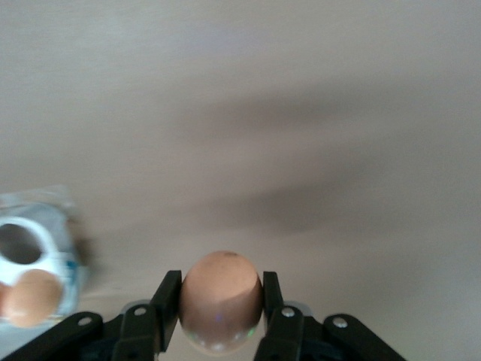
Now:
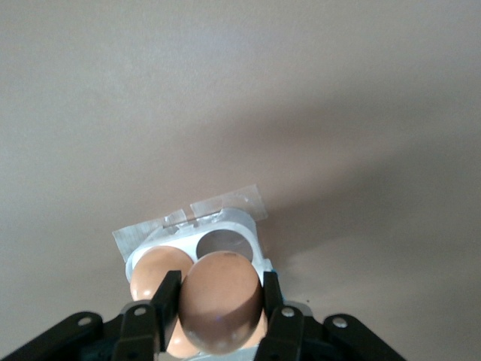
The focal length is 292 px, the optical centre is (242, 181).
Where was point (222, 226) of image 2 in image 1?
[11, 221]
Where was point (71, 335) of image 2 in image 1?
on the gripper
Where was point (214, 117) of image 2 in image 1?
[20, 120]
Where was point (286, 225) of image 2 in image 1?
[92, 223]
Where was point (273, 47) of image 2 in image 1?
[75, 67]
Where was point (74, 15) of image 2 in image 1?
out of view
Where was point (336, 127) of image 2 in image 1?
[134, 146]
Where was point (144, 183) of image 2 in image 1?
out of view
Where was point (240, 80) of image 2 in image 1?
[44, 91]
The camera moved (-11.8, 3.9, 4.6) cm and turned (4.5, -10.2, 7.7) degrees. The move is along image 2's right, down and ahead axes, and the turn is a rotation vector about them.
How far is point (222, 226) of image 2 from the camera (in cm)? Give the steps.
Same point in image 1: (11, 221)
Lens distortion: small
With the camera's turn undone = (11, 221) rotated by (-4.5, 10.2, -7.7) degrees = (91, 264)
Shift in x = 91 - 222 = -131 px
Pixels from centre = 91 - 242 = -151 px
Depth = (focal length × move right - pixels from centre × move ahead) / shift = (292 × (-11.8) - (-151) × 4.6) / (-131) = (-3445.6 - (-694.6)) / (-131) = -2751 / (-131) = 21.0 cm
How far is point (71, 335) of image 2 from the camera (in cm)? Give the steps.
Same point in image 1: it moves with the camera, so can't triangulate
Estimated depth ≈ 10.0 cm
